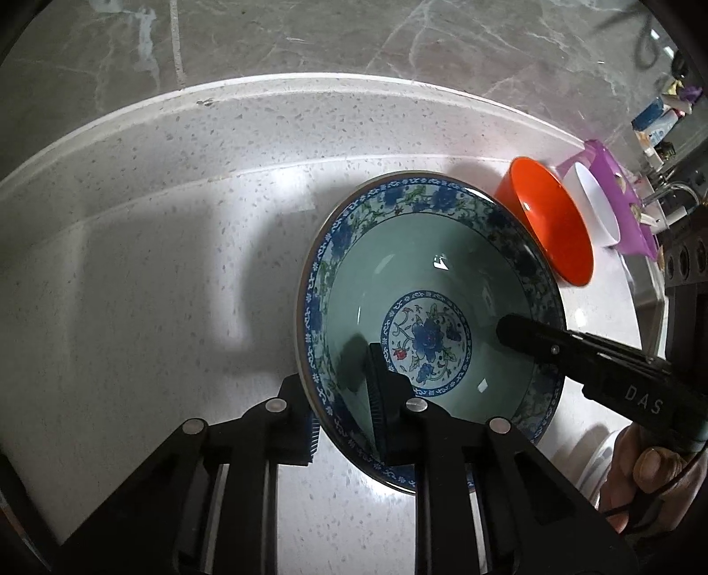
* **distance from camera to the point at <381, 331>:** 14.3 cm.
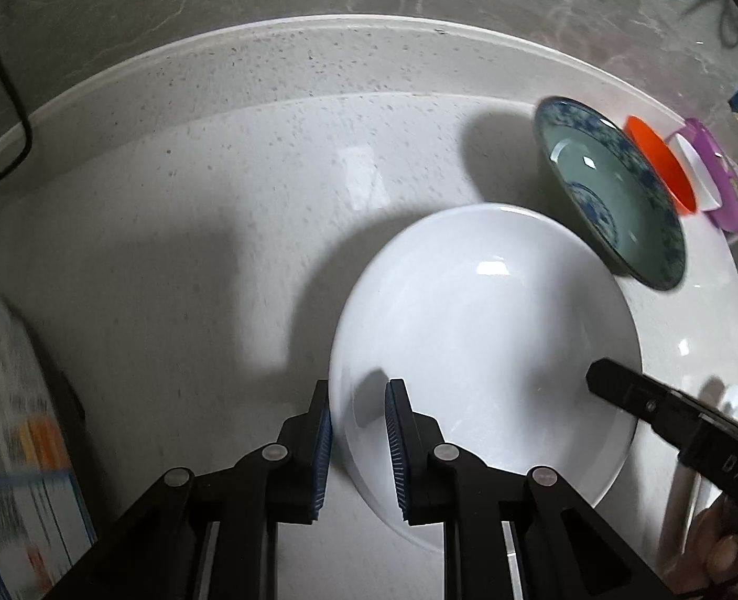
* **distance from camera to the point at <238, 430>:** 12.3 cm.
